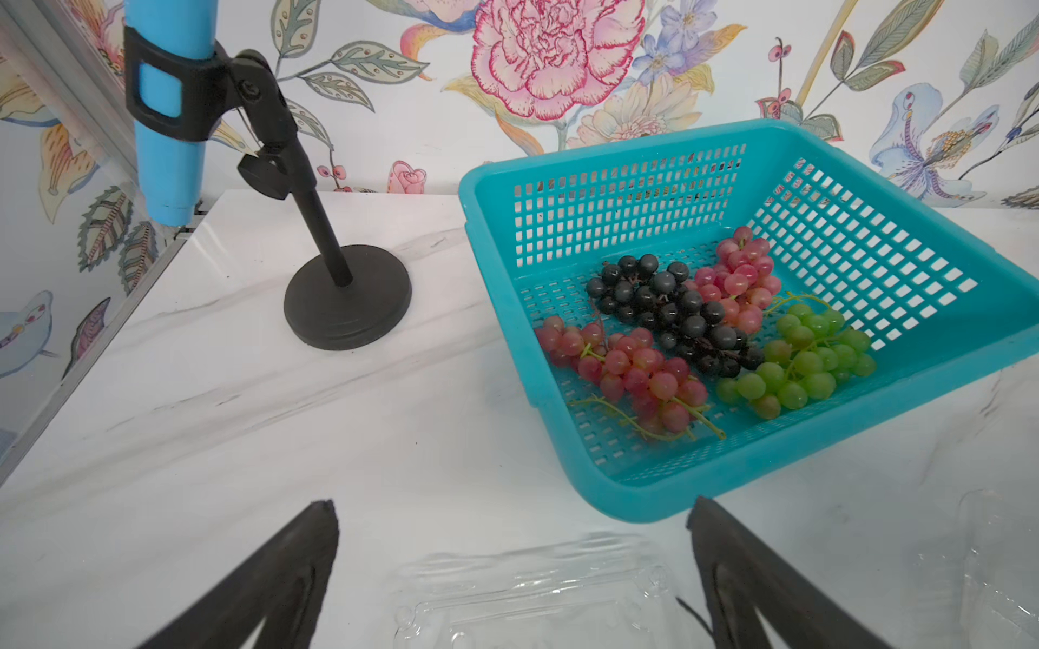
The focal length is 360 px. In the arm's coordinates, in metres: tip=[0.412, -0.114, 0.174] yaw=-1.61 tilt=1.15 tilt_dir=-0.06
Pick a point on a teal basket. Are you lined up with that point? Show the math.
Teal basket: at (625, 499)
Spot straight below the gripper: (503, 583)
Offset right in the picture ≈ 0.049 m
Offset up in the picture ≈ 0.021 m
Picture right, in the arm's axes = (cos(yaw), sin(yaw)) = (cos(-1.61), sin(-1.61)) = (-0.039, -0.999)
Picture up, in the arm's axes = (-sin(yaw), cos(yaw)) = (0.999, -0.039)
Move = offset right × picture right + offset up × picture up = 0.049 × (-0.039, -0.999) + 0.021 × (0.999, -0.039) = (0.019, -0.050) m
Target = tip + move = (0.412, -0.114) + (0.019, -0.050) = (0.431, -0.164) m
Distance to move = √(0.019² + (-0.050)²) = 0.053 m
Lined up (within 0.02 m)? 0.053 ≥ 0.02, so no
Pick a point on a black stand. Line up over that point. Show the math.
Black stand: at (346, 305)
Spot straight below the gripper: (503, 583)
Offset right in the picture ≈ -0.141 m
Offset up in the picture ≈ 0.187 m
Picture right, in the arm's axes = (cos(yaw), sin(yaw)) = (cos(-1.61), sin(-1.61)) = (-0.039, -0.999)
Picture up, in the arm's axes = (-sin(yaw), cos(yaw)) = (0.999, -0.039)
Move = offset right × picture right + offset up × picture up = -0.141 × (-0.039, -0.999) + 0.187 × (0.999, -0.039) = (0.192, 0.134) m
Target = tip + move = (0.412, -0.114) + (0.192, 0.134) = (0.604, 0.020) m
Distance to move = √(0.192² + 0.134²) = 0.234 m
Lined up to begin with (within 0.02 m)? 0.234 ≥ 0.02, so no
